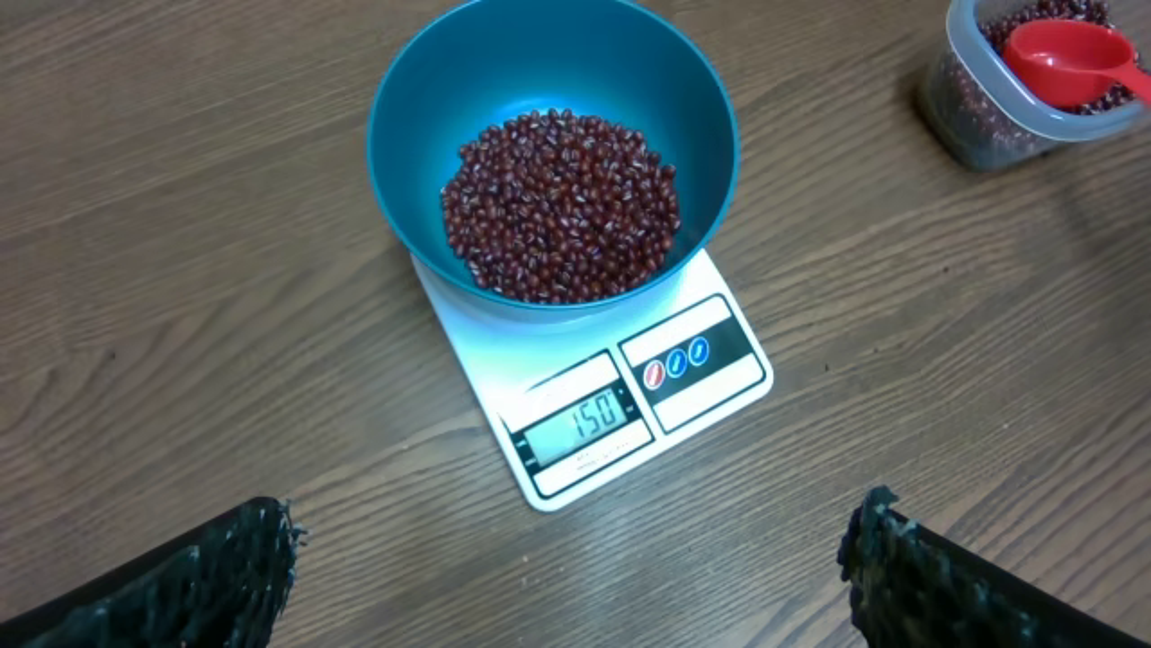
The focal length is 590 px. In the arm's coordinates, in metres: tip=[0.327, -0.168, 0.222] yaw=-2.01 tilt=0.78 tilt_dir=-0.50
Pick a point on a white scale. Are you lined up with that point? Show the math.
White scale: at (601, 386)
Going straight down, the gripper lands at: (550, 526)
Error right in the image ≈ 0.025 m
Error up in the image ≈ 0.073 m
Image right, in the arm's axes = (cos(yaw), sin(yaw)) = (cos(-2.01), sin(-2.01)) = (-0.425, -0.905)
Image up, in the arm's axes = (-sin(yaw), cos(yaw)) = (0.905, -0.425)
Move = error right * image right + error up * image up = 0.025 * (-0.425, -0.905) + 0.073 * (0.905, -0.425) = (0.055, -0.054) m
Target = tip + move = (0.327, -0.168) + (0.055, -0.054) = (0.382, -0.222) m
Distance to move = sqrt(0.055^2 + (-0.054)^2) = 0.077 m
Lined up (within 0.02 m)? 0.077 >= 0.02, so no
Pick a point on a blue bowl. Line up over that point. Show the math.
Blue bowl: at (513, 56)
Going straight down, the gripper lands at: (550, 526)
Error right in the image ≈ -0.027 m
Error up in the image ≈ 0.239 m
Image right, in the arm's axes = (cos(yaw), sin(yaw)) = (cos(-2.01), sin(-2.01)) = (-0.425, -0.905)
Image up, in the arm's axes = (-sin(yaw), cos(yaw)) = (0.905, -0.425)
Move = error right * image right + error up * image up = -0.027 * (-0.425, -0.905) + 0.239 * (0.905, -0.425) = (0.228, -0.077) m
Target = tip + move = (0.327, -0.168) + (0.228, -0.077) = (0.555, -0.245) m
Distance to move = sqrt(0.228^2 + (-0.077)^2) = 0.241 m
Lined up already (within 0.02 m)? 0.241 >= 0.02, so no
